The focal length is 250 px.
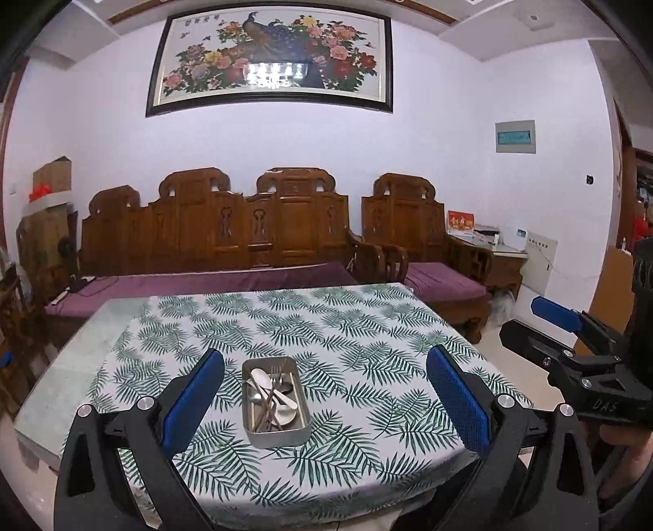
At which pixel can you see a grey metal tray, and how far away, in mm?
[275, 400], 456 mm

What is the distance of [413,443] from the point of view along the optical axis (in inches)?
14.56

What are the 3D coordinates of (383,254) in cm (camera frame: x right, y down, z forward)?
(26.9, -5.2, 117.8)

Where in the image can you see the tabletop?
[122,393]

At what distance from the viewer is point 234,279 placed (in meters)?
1.400

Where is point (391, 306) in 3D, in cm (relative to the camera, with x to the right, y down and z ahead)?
(24.5, 15.2, 91.4)

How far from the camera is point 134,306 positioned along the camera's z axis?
0.796 metres

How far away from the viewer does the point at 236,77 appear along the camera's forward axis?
131.2 cm

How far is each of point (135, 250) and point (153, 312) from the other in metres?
0.973

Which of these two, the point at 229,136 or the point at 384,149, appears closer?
the point at 229,136

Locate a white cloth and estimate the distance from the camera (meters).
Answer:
(368, 336), 0.731 meters

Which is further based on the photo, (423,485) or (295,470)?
(423,485)

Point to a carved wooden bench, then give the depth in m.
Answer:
[228,233], 1.554 m

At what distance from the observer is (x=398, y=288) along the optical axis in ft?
3.558

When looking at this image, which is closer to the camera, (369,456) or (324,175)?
(369,456)

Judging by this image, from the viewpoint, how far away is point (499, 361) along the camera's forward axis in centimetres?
128.6

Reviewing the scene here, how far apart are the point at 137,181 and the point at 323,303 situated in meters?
1.621

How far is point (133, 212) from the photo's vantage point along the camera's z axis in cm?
138.3

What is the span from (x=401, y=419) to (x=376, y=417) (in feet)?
0.175

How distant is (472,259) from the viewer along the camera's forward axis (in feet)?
5.059

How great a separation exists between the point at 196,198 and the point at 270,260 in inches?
26.42

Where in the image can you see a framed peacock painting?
[269,61]

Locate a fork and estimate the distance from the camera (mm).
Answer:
(275,372), 551 mm
